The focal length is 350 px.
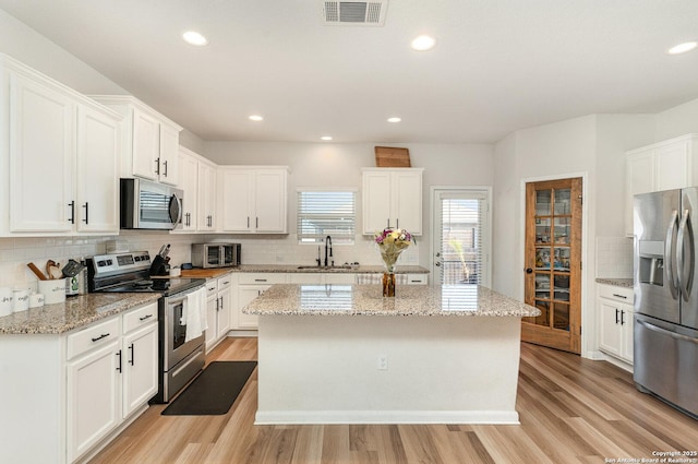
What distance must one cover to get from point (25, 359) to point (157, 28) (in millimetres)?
2188

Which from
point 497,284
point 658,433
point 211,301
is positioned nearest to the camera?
point 658,433

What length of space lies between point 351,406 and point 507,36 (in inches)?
115

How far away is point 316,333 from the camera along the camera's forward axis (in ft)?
8.64

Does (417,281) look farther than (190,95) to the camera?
Yes

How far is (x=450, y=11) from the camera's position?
216 cm

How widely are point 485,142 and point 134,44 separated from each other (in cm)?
459

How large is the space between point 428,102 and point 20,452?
4.06m

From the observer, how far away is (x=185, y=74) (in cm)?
307

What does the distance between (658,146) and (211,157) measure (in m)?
5.64

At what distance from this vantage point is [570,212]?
4262 mm

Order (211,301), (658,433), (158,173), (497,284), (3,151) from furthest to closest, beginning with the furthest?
(497,284), (211,301), (158,173), (658,433), (3,151)

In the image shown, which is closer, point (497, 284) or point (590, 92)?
point (590, 92)

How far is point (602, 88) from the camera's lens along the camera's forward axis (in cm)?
330

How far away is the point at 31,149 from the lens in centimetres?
205

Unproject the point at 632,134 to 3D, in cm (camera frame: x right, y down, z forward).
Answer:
(330, -113, 403)

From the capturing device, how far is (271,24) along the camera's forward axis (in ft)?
7.65

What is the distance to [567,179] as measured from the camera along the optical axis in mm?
4262

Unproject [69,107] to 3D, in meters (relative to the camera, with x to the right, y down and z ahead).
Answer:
(-1.87, -0.83, 2.31)

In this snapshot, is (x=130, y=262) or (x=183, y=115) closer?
(x=130, y=262)

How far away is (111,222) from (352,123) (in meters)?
2.85

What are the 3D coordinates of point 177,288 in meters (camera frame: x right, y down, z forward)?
(-1.49, 0.49, 3.00)

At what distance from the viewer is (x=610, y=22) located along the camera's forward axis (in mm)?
2256
